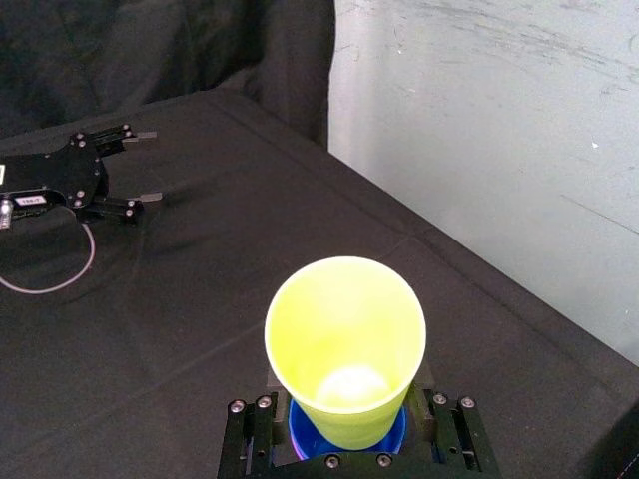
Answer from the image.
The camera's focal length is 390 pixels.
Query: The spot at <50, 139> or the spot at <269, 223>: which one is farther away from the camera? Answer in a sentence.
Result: It's the spot at <50, 139>.
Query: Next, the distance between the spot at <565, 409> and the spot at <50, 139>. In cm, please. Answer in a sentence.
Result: It comes to 80.6 centimetres.
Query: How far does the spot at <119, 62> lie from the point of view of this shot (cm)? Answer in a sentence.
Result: I'd say 70.0 centimetres.
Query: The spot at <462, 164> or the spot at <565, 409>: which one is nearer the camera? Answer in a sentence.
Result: The spot at <565, 409> is closer.
